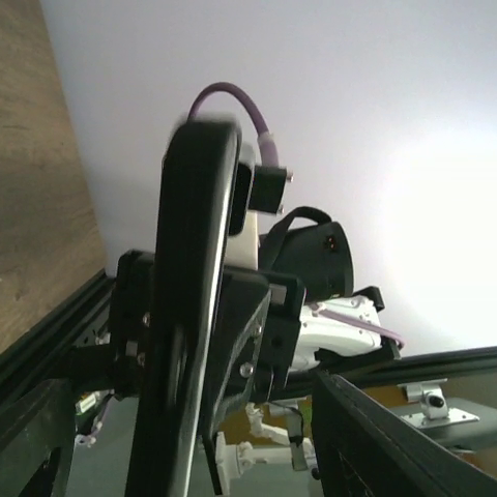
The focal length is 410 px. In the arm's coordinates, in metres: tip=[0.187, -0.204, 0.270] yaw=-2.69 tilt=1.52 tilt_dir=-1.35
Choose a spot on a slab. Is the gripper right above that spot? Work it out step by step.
Slab: at (186, 312)
Where the gripper would land: left of the picture
Offset right in the picture ≈ -0.027 m, ignoring height (the point only appears right of the landing spot because of the viewpoint)
Offset up in the picture ≈ 0.002 m
Picture right, in the arm's axes = (cos(yaw), sin(yaw)) = (cos(-2.69), sin(-2.69)) = (-0.900, -0.436)
Picture up, in the arm's axes = (-sin(yaw), cos(yaw)) = (0.436, -0.900)
Move = offset right * picture right + offset up * picture up = -0.027 * (-0.900, -0.436) + 0.002 * (0.436, -0.900) = (0.025, 0.010) m
Target = tip + move = (0.187, -0.204) + (0.025, 0.010) = (0.212, -0.194) m
Length of the move = sqrt(0.025^2 + 0.010^2) = 0.027 m
Lined up (within 0.02 m)? 0.027 >= 0.02, so no
